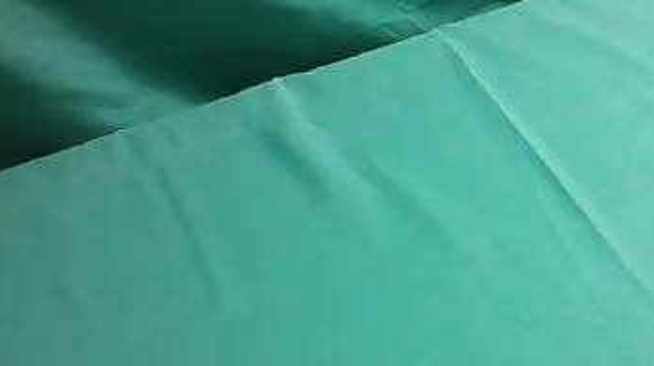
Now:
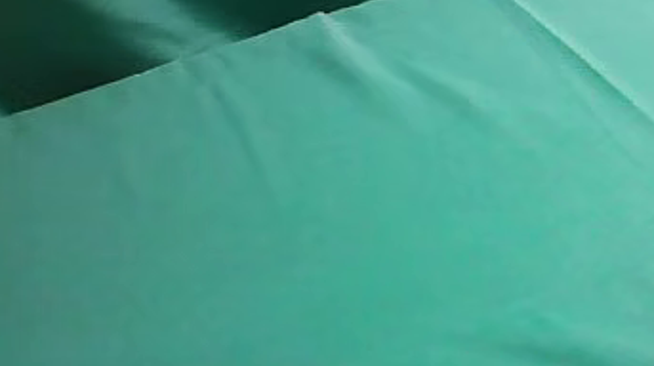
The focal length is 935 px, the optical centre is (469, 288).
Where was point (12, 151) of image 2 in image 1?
out of view
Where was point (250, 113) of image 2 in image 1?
[200, 210]
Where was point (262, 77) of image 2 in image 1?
[212, 162]
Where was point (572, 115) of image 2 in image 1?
[539, 242]
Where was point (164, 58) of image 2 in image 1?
[107, 127]
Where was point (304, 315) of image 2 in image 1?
out of view
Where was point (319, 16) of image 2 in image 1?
[274, 83]
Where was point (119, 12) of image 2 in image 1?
[55, 80]
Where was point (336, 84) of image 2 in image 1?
[292, 179]
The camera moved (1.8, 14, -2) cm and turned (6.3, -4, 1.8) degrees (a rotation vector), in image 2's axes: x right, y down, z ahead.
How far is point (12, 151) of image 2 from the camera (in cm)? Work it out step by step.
In image 1: out of view, so can't triangulate
Depth by eye ~ 63.4 cm
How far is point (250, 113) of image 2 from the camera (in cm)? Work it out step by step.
In image 1: (200, 210)
Lens distortion: small
Without the rotation = (200, 210) rotated by (-6.3, 4, -1.8) degrees = (269, 321)
Parallax in y = 321 - 113 = 208 px
Pixels from centre = 321 - 288 = 33 px
Depth = (focal length * move down - pixels from centre * move ahead) / parallax = (935 * 14 - 33 * (-2)) / 208 = (13090 - (-66)) / 208 = 13156 / 208 = 63.2 cm
